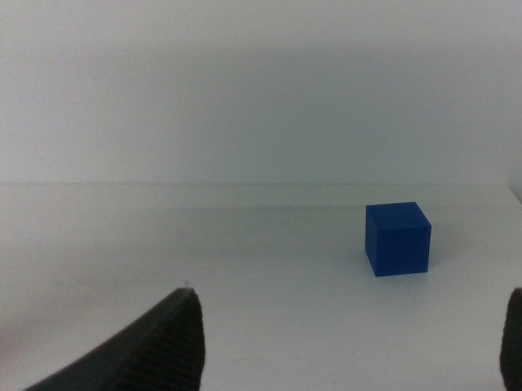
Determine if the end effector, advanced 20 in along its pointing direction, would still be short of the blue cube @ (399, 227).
Nope
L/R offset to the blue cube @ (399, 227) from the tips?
2.3 in to the right
